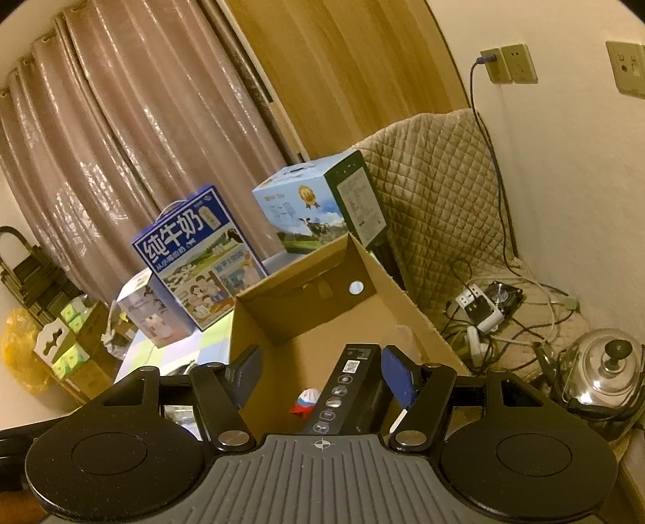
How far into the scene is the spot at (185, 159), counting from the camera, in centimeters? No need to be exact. 144
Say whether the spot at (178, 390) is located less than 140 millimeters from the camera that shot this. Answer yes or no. yes
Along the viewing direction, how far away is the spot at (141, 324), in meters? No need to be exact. 0.69
